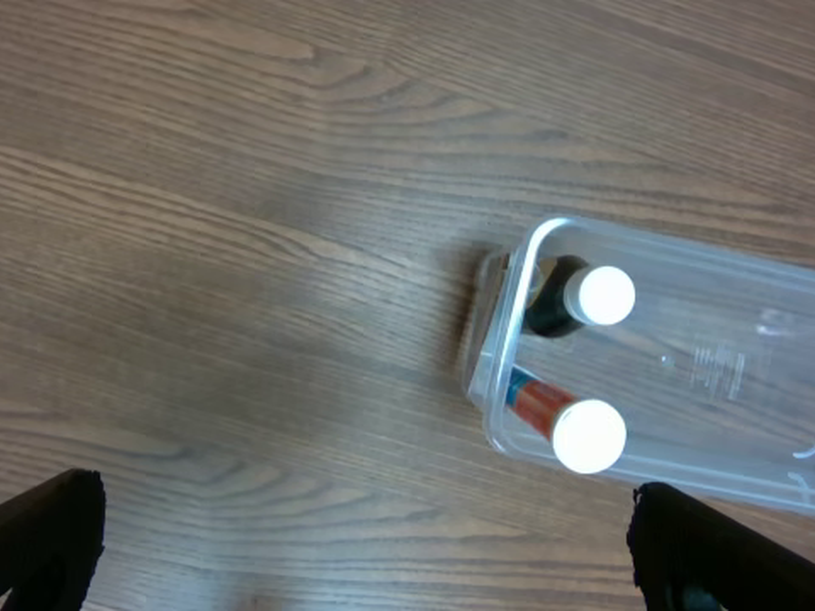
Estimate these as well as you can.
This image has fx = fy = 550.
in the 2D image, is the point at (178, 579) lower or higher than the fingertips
In the 2D image, the point at (178, 579) appears lower than the fingertips.

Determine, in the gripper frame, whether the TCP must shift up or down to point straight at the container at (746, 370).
It's down in the gripper's frame.

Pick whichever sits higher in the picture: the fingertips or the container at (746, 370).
The container at (746, 370) is higher in the picture.

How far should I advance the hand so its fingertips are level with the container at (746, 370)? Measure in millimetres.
Approx. 273 millimetres.

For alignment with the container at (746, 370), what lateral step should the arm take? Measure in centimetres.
Something like 28.2 centimetres to the right.

